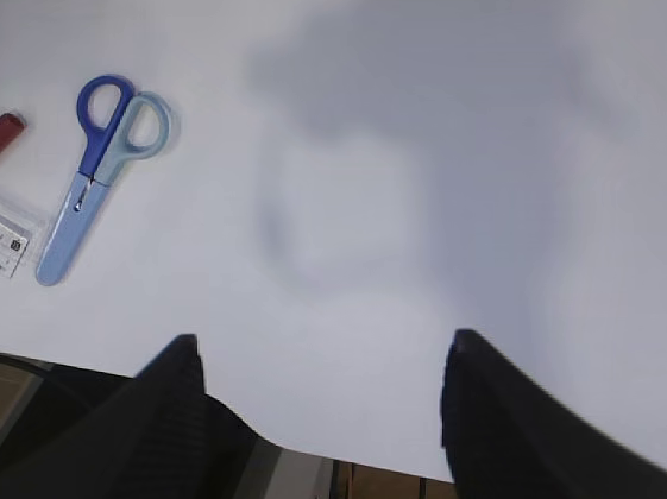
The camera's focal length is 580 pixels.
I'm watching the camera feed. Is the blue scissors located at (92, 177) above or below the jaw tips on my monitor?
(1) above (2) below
(1) above
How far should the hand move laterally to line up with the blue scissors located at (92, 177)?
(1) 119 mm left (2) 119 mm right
(1) 119 mm left
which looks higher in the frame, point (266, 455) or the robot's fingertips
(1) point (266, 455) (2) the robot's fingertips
(2) the robot's fingertips
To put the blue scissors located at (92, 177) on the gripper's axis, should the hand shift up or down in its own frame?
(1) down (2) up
(1) down
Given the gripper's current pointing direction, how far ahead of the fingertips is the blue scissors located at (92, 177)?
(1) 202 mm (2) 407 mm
(1) 202 mm
